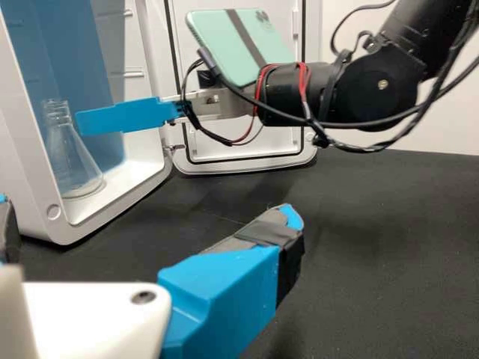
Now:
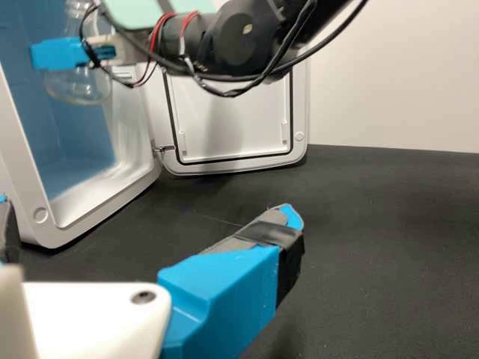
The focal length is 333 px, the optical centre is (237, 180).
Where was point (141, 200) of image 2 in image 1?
[151, 198]
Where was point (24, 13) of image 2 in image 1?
[39, 14]
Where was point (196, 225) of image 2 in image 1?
[205, 224]
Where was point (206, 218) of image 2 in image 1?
[216, 217]
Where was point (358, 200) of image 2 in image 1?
[368, 201]
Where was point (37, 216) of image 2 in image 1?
[50, 213]
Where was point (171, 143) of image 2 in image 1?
[182, 142]
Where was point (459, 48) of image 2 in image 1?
[475, 49]
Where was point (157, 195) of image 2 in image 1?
[167, 194]
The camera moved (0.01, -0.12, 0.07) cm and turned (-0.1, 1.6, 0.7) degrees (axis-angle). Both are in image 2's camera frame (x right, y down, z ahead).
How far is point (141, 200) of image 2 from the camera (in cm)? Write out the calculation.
In image 1: (151, 198)
Lens distortion: small
With the camera's turn undone = (151, 198) rotated by (0.1, -1.6, -0.7) degrees = (141, 199)
Shift in y = 199 - 200 = -1 px, too small to triangulate
Depth ≈ 55.5 cm
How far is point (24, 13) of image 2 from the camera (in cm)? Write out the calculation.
In image 1: (39, 14)
Lens distortion: small
With the camera's turn undone = (39, 14) rotated by (0.1, -1.6, -0.7) degrees = (24, 13)
Shift in x = 24 - 24 = 0 px, too small to triangulate
Depth ≈ 58.9 cm
